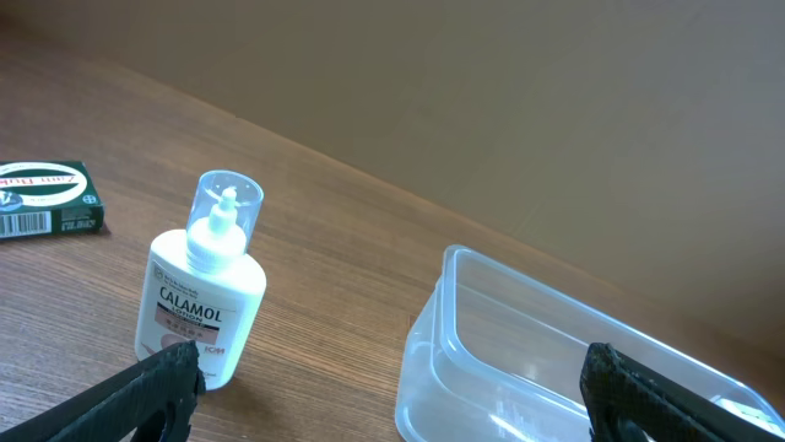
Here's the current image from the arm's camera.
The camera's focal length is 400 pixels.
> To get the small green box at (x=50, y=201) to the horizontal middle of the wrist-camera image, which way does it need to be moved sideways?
Right
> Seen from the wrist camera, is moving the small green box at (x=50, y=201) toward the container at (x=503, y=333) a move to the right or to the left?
Right
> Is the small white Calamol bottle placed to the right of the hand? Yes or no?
No
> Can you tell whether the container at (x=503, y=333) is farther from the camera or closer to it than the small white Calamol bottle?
Farther
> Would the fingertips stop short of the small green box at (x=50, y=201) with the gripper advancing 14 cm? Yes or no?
Yes
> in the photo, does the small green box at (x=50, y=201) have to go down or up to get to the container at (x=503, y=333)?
Down
